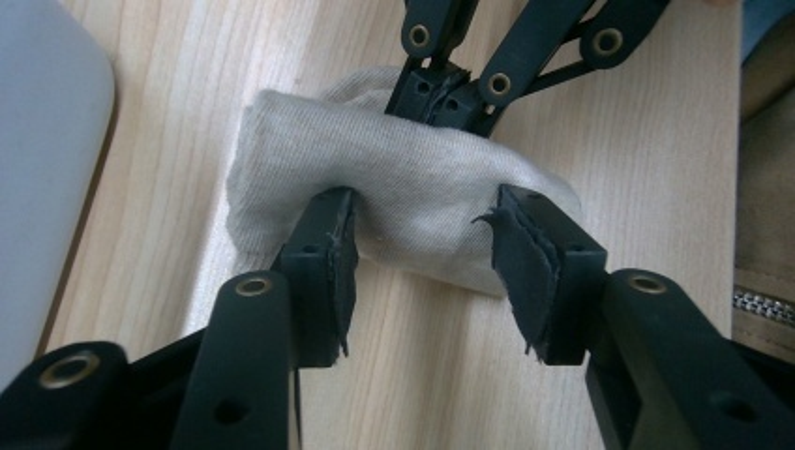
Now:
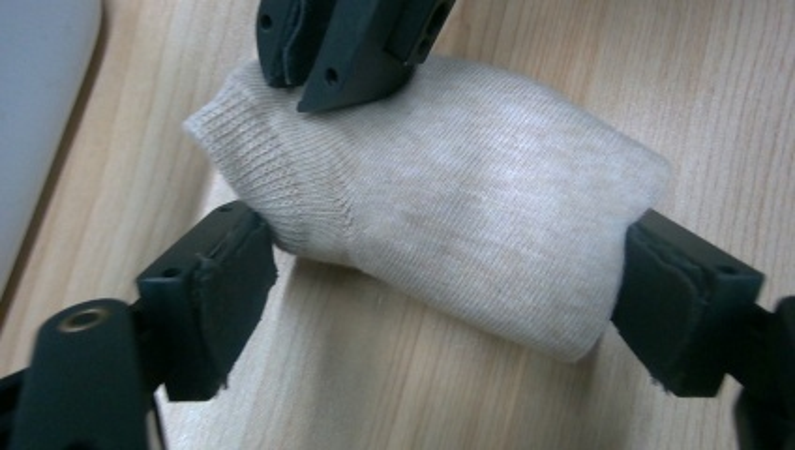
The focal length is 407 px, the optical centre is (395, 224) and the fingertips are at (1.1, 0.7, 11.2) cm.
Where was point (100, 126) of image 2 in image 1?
[117, 179]
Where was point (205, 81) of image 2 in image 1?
[202, 138]
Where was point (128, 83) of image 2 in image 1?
[138, 143]
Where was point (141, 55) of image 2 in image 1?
[148, 120]
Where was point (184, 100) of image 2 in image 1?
[186, 154]
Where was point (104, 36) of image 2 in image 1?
[117, 107]
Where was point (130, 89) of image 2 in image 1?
[140, 148]
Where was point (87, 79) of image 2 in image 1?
[105, 143]
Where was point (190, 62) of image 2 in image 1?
[189, 124]
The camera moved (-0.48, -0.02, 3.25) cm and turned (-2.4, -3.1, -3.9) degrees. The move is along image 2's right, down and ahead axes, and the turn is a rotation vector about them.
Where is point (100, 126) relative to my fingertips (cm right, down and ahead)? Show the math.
Match in image 1: (117, 179)
Lens distortion: small
Without the rotation = (117, 179) rotated by (2.4, 3.1, 3.9) degrees = (151, 146)
Shift in x = 151 - 100 = 51 px
Pixels from centre = 151 - 395 = -244 px
Depth = (focal length * move right - pixels from centre * move ahead) / shift = (407 * (-0.48) - (-244) * 3.25) / 51 = (-195.36 - (-793)) / 51 = 597.64 / 51 = 11.7 cm
Right of the camera = (x - centre x) * depth / focal length = (100 - 395) * 11.7 / 407 = -8.5 cm
Down from the camera = (y - centre y) * depth / focal length = (126 - 224) * 11.7 / 407 = -2.8 cm
Offset = (right, down, depth) - fingertips = (-8.5, -2.8, 11.7) - (1.1, 0.7, 11.2) = (-9.6, -3.5, 0.5) cm
Between the fingers? no
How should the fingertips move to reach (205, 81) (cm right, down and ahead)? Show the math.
Match in image 1: (202, 138)
Lens distortion: small
Without the rotation = (202, 138) rotated by (2.4, 3.1, 3.9) degrees = (233, 110)
Shift in y = 110 - 81 = 29 px
Pixels from centre = 110 - 224 = -114 px
Depth = (focal length * move down - pixels from centre * move ahead) / shift = (407 * (-0.02) - (-114) * 3.25) / 29 = (-8.14 - (-370.5)) / 29 = 362.36 / 29 = 12.5 cm
Right of the camera = (x - centre x) * depth / focal length = (205 - 395) * 12.5 / 407 = -5.8 cm
Down from the camera = (y - centre y) * depth / focal length = (81 - 224) * 12.5 / 407 = -4.4 cm
Offset = (right, down, depth) - fingertips = (-5.8, -4.4, 12.5) - (1.1, 0.7, 11.2) = (-6.9, -5.1, 1.3) cm
Between the fingers? no
